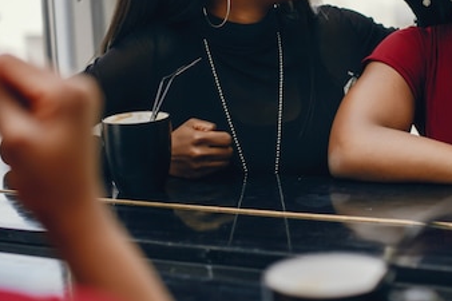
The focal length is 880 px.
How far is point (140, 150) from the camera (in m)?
1.409
